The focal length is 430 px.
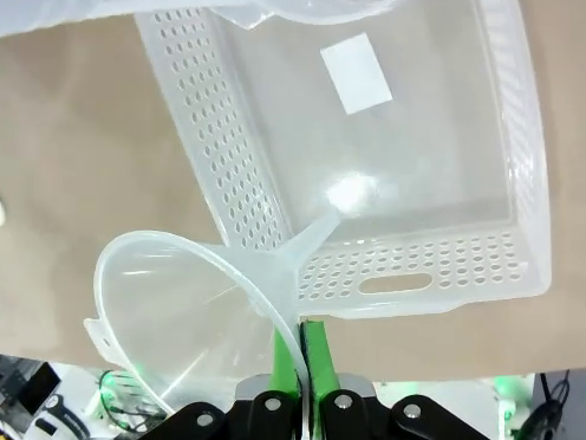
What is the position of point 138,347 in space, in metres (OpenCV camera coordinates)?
(-0.067, 0.055, 0.173)

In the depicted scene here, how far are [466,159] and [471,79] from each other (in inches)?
2.32

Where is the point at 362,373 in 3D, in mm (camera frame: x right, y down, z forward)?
(73, 159, 423)

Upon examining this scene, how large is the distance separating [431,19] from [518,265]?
0.575ft

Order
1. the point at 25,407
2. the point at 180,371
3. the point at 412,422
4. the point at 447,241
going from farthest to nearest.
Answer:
the point at 25,407
the point at 447,241
the point at 180,371
the point at 412,422

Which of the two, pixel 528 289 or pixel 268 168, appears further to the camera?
pixel 268 168

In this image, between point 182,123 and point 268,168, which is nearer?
point 182,123

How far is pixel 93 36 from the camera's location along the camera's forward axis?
0.337m

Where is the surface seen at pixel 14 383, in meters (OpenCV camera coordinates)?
(-1.259, 0.726, 1.548)

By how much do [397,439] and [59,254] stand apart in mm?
512

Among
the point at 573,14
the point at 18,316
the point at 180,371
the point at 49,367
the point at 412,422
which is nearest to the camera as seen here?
the point at 412,422

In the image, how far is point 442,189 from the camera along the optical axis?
12.28 inches

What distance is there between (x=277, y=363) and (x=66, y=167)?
15.50 inches

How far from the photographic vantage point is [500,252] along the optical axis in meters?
0.281

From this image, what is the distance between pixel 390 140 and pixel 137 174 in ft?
0.780

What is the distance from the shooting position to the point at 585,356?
0.332 m

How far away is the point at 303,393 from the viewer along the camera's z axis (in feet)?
0.389

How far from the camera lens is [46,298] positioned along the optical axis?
21.80 inches

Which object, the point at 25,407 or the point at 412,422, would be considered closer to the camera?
the point at 412,422

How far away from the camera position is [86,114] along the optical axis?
0.379 meters

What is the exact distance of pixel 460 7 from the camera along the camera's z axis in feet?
0.817

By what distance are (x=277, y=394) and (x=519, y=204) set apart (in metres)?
0.254

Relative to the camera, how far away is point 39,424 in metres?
0.728
